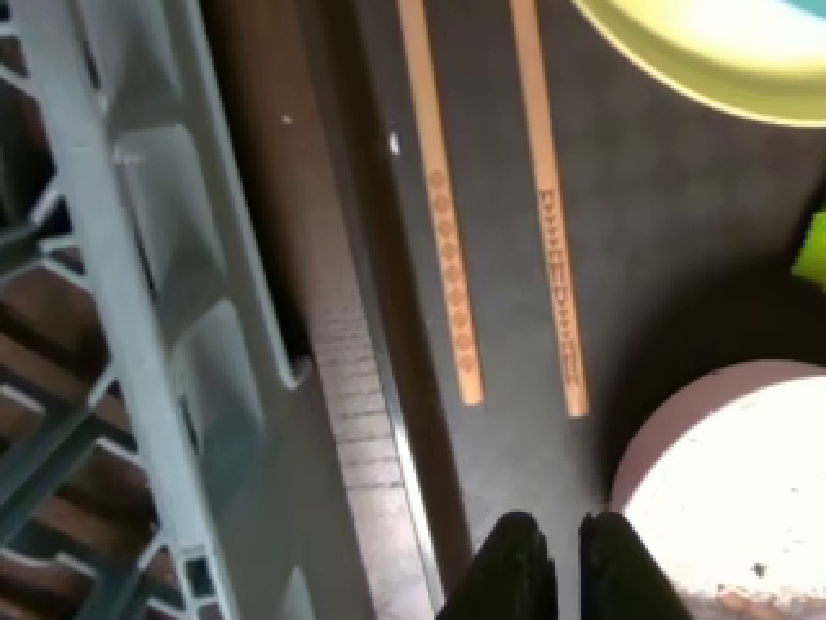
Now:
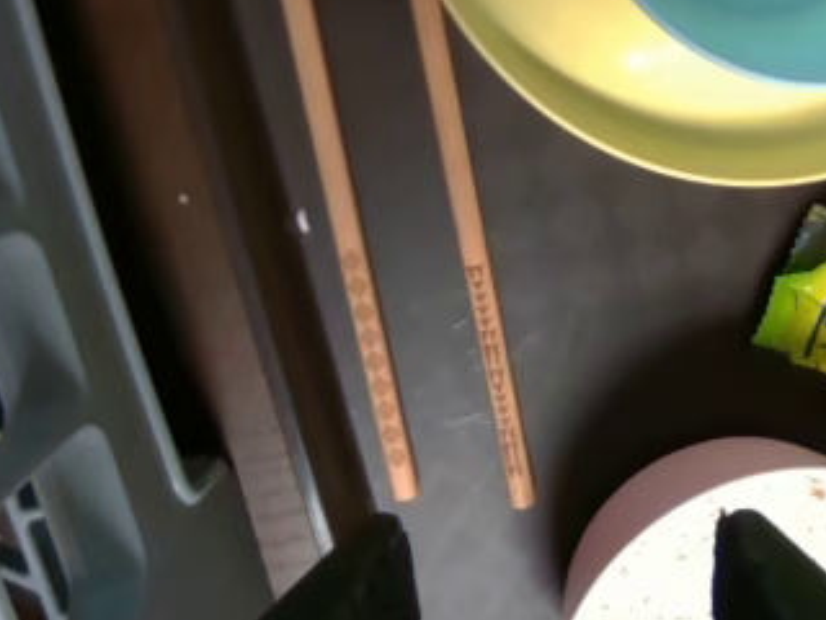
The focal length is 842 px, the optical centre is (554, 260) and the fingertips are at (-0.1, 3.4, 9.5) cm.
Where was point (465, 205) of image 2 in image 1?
[540, 133]
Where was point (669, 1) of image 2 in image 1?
out of view
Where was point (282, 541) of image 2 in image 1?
[357, 438]
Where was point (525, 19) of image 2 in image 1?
out of view
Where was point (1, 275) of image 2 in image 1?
[160, 159]
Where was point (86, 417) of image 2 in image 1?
[223, 291]
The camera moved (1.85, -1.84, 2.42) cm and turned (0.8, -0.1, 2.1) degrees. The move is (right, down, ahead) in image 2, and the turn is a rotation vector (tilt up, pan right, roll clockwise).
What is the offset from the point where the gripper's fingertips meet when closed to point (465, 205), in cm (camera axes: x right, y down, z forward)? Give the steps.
Same point in image 1: (540, 133)
Lens distortion: small
Without the rotation = (540, 133) rotated by (-0.8, 0.1, -2.1) degrees = (537, 146)
Disparity in x = 537 - 465 = 72 px
Pixels from centre = 537 - 554 = -17 px
Depth = (focal length * move right - pixels from centre * move ahead) / disparity = (842 * 1.85 - (-17) * 2.42) / 72 = (1557.7 - (-41.14)) / 72 = 1598.84 / 72 = 22.2 cm
Right of the camera = (x - centre x) * depth / focal length = (465 - 554) * 22.2 / 842 = -2.3 cm
Down from the camera = (y - centre y) * depth / focal length = (205 - 260) * 22.2 / 842 = -1.5 cm
Offset = (right, down, depth) - fingertips = (-2.3, -1.5, 22.2) - (-0.1, 3.4, 9.5) = (-2.2, -4.9, 12.7) cm
Between the fingers? no
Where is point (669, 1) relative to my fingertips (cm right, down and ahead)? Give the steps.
Same point in image 1: out of view, so can't triangulate
Depth by eye ≈ 20.2 cm
Right of the camera = (x - centre x) * depth / focal length = (669 - 554) * 20.2 / 842 = 2.8 cm
Down from the camera = (y - centre y) * depth / focal length = (1 - 260) * 20.2 / 842 = -6.2 cm
Offset = (right, down, depth) - fingertips = (2.8, -6.2, 20.2) - (-0.1, 3.4, 9.5) = (2.9, -9.6, 10.7) cm
Between the fingers? no
